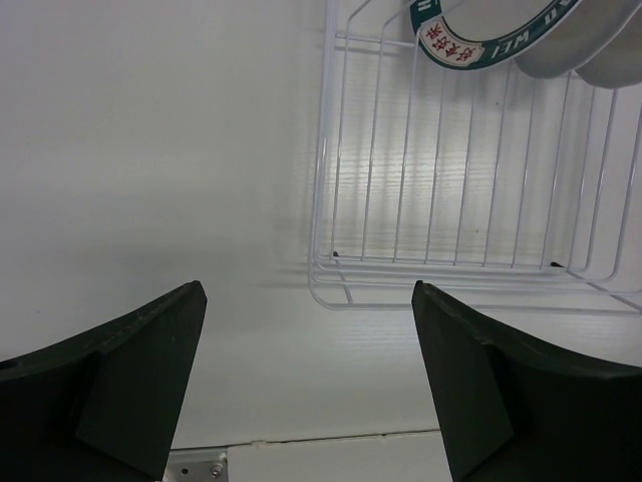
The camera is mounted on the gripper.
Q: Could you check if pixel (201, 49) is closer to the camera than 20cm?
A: nope
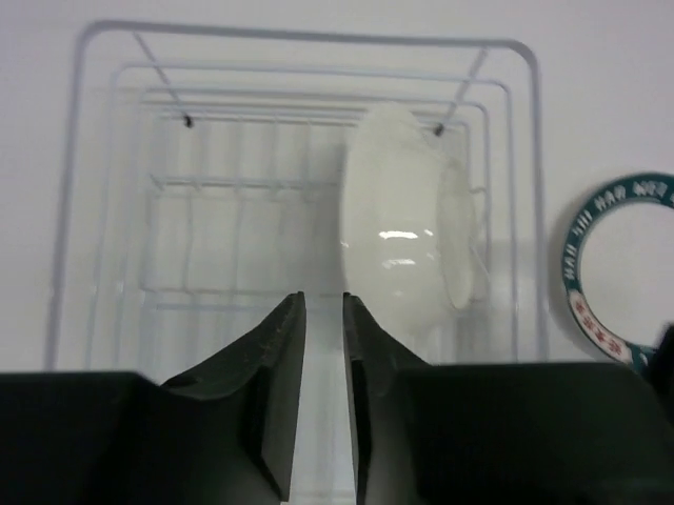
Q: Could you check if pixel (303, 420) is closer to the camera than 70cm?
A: yep
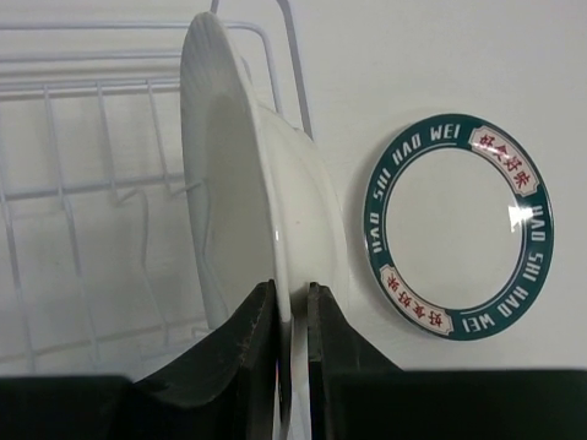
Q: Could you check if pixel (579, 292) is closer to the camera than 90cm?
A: yep
